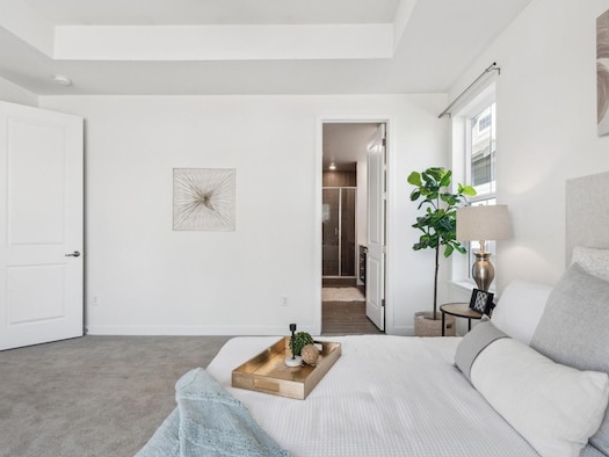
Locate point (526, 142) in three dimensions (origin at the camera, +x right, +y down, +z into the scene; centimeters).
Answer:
(144, -56, 213)

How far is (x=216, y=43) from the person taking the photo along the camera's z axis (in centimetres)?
287

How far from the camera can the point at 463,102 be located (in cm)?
302

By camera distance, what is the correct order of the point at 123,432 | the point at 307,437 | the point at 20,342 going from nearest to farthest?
1. the point at 307,437
2. the point at 123,432
3. the point at 20,342

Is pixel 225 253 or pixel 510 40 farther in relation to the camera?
pixel 225 253

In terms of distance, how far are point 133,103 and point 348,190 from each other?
185 inches

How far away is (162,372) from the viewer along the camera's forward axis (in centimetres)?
267

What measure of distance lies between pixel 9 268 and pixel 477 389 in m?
3.98

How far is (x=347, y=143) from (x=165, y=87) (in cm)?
300

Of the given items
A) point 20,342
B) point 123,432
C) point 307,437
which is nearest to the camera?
point 307,437

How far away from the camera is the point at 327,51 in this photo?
111 inches

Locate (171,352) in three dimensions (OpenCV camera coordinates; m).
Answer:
(-1.23, 1.14, 3.13)

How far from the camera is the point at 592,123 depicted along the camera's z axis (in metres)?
1.61

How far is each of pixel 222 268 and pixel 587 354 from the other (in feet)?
10.6

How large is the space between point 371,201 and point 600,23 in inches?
109

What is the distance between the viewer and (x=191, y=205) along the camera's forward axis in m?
3.69

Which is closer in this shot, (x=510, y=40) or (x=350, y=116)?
(x=510, y=40)

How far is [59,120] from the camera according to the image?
3.48m

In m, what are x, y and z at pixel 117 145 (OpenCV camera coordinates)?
(-2.03, -0.90, 3.71)

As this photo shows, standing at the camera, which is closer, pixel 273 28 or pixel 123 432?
pixel 123 432

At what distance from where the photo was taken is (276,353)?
1638 millimetres

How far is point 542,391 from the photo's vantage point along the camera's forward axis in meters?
0.92

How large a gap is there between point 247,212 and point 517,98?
261 cm
